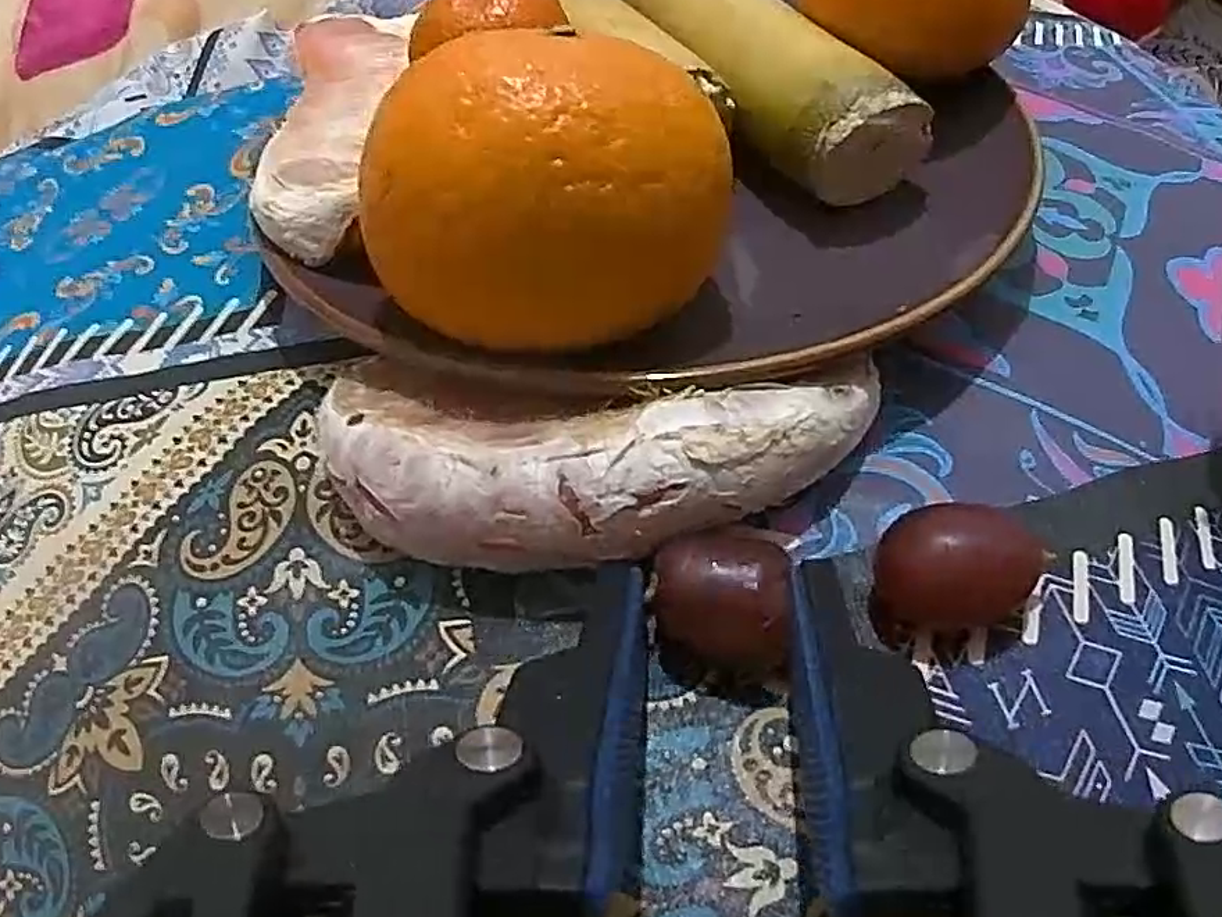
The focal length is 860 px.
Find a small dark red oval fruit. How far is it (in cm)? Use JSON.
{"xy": [722, 599], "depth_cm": 11.5}
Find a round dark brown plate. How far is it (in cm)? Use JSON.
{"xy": [856, 254], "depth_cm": 18.0}
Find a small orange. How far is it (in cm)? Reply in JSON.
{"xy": [483, 10], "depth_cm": 16.7}
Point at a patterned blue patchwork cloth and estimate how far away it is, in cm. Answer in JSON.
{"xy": [22, 478], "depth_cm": 13.9}
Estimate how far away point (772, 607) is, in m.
0.115
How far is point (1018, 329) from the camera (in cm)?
17.9
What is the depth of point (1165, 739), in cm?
11.2
